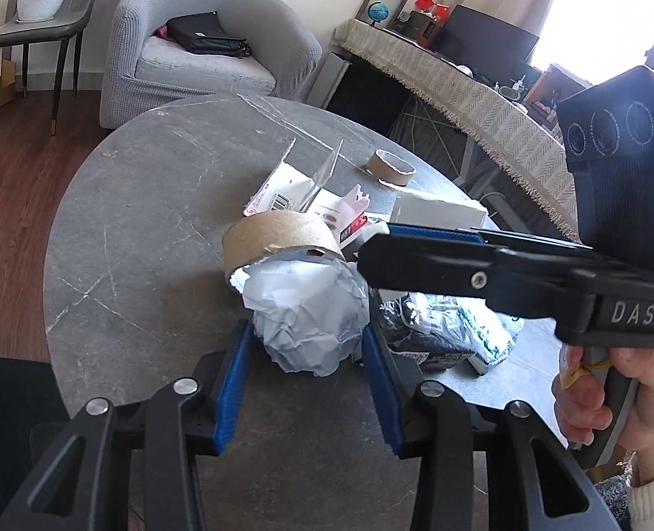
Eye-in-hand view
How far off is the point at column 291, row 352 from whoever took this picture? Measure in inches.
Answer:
4.2
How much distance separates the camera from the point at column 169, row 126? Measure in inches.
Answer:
8.0
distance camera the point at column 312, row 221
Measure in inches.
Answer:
5.3
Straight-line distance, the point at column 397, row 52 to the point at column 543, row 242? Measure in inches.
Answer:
51.9
